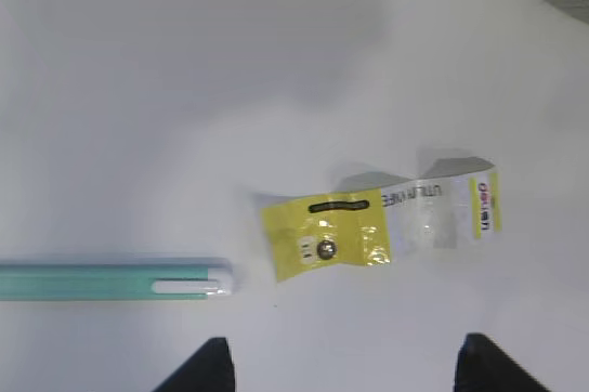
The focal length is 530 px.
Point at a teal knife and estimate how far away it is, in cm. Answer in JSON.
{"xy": [109, 280], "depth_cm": 24.6}
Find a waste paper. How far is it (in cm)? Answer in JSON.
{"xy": [379, 230], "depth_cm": 27.2}
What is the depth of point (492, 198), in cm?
29.4
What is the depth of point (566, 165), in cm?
31.5
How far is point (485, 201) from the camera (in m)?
0.288
